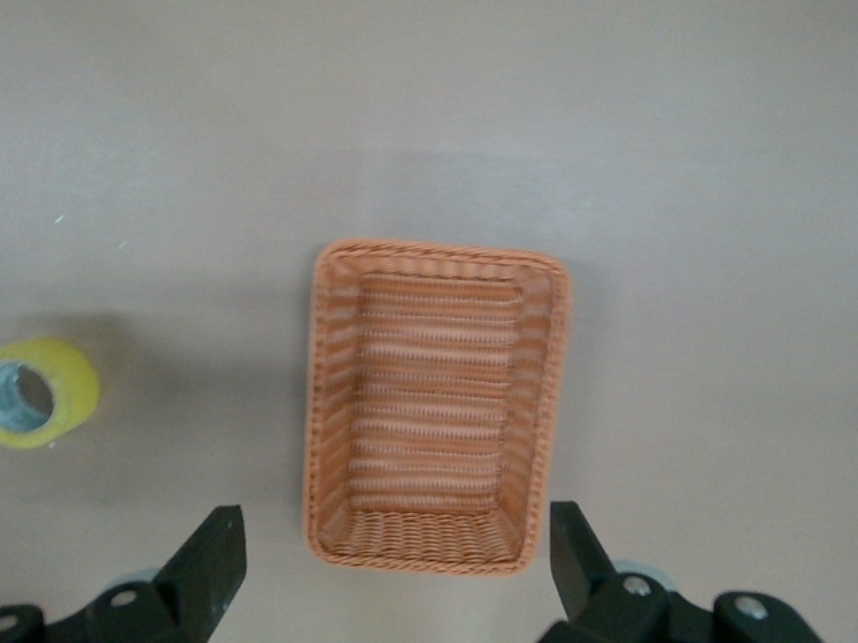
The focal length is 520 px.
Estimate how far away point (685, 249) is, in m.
0.539
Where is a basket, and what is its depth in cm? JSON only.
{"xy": [439, 340], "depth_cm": 55.0}
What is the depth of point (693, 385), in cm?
56.3
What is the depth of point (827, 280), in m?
0.543
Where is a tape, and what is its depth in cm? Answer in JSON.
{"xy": [48, 381], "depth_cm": 51.8}
